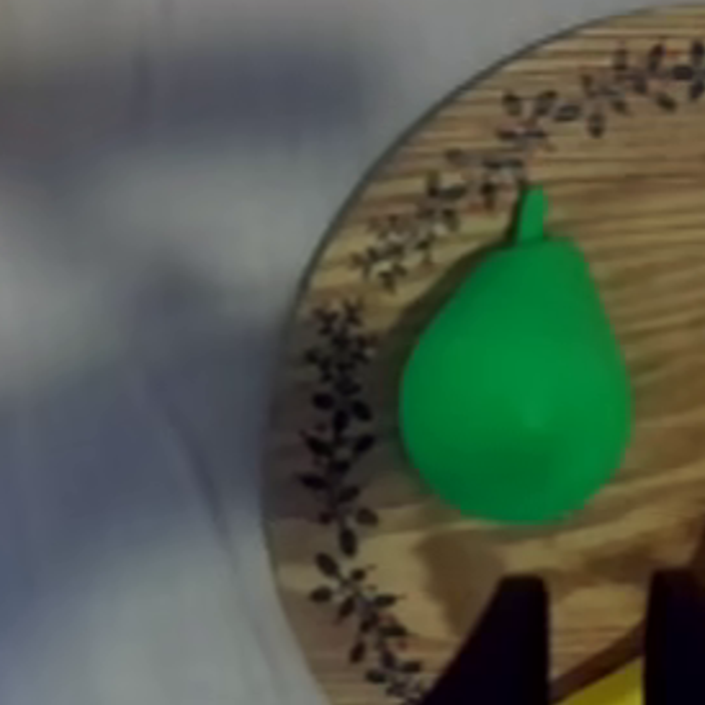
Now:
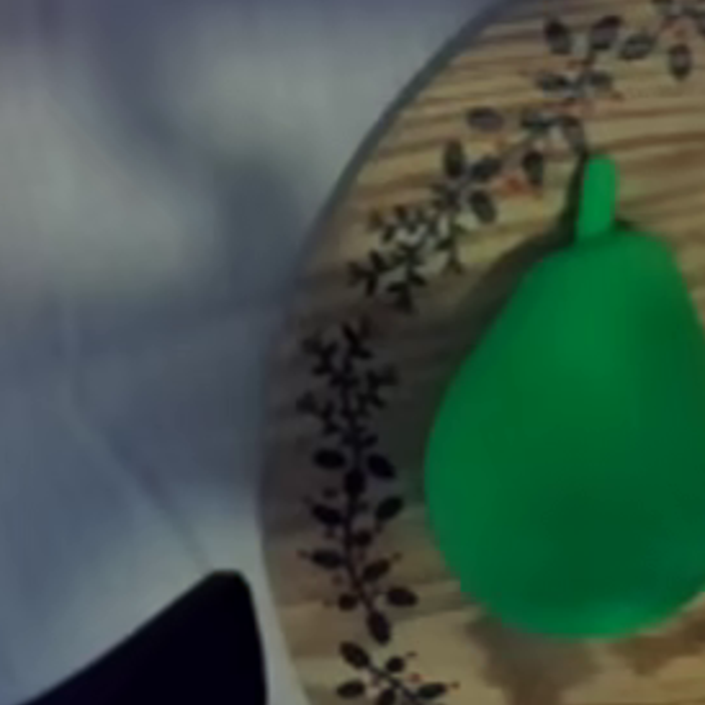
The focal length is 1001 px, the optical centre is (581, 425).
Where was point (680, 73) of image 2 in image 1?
[596, 133]
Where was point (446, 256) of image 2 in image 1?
[422, 254]
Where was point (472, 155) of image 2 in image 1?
[446, 183]
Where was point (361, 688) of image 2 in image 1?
[329, 594]
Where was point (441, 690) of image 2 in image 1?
[391, 601]
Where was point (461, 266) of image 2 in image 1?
[432, 262]
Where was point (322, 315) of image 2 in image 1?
[330, 290]
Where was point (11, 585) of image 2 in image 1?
[50, 499]
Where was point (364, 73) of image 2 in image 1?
[372, 121]
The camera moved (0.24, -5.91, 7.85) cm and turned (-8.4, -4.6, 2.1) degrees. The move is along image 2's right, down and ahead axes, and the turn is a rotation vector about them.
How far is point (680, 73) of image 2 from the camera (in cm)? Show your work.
Same point in image 1: (596, 133)
Lens distortion: too large to triangulate
Depth ≈ 21.6 cm
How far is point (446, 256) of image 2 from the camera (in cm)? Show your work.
Same point in image 1: (422, 254)
Lens distortion: small
Without the rotation = (422, 254) rotated by (8.4, 4.6, -2.1) degrees = (490, 105)
Shift in y = 105 - 256 = -151 px
Pixels from centre = 105 - 425 = -320 px
Depth = (focal length * move down - pixels from centre * move ahead) / shift = (1001 * (-5.91) - (-320) * 7.85) / (-151) = (-5915.91 - (-2512)) / (-151) = -3403.91 / (-151) = 22.5 cm
